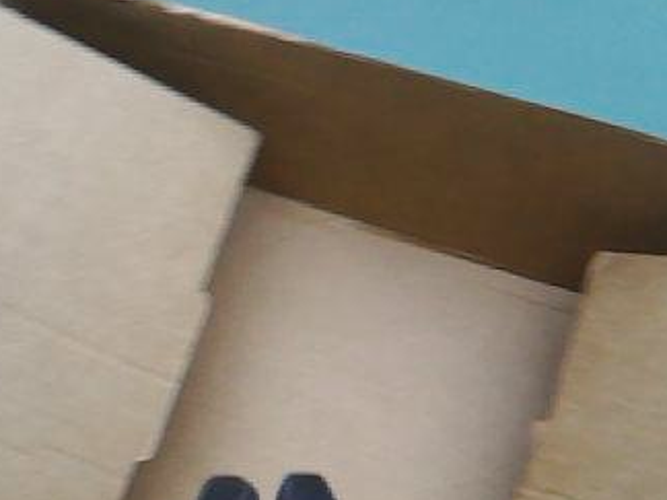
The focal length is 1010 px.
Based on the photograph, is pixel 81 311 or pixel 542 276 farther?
pixel 542 276

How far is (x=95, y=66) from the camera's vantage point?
0.309 metres

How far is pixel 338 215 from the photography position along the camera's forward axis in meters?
0.406

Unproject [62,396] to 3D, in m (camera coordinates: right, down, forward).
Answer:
(-0.078, 0.042, 0.289)

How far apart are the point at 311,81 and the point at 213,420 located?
0.137 metres

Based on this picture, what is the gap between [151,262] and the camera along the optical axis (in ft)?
1.003

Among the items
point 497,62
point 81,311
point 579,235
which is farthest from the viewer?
point 497,62

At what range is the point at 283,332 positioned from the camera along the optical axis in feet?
1.277

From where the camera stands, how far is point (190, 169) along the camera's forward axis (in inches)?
12.47

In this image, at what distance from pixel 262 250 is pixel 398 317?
6.0 centimetres

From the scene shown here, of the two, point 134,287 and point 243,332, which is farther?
point 243,332

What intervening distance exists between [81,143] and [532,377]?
186 millimetres

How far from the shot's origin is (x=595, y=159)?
304 millimetres

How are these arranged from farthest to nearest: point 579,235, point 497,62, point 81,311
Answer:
1. point 497,62
2. point 579,235
3. point 81,311

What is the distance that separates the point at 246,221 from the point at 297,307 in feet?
0.139

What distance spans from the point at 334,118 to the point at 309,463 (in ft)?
0.420

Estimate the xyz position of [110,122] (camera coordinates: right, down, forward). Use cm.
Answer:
(-6.8, -3.9, 30.8)

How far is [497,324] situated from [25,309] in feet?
0.594

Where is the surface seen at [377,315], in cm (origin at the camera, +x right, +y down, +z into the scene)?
(1.7, 2.5, 39.1)

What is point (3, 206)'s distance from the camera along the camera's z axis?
11.43 inches

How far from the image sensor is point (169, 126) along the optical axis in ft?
1.036

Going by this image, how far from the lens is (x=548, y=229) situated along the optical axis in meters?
0.354

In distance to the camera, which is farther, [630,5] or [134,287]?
[630,5]
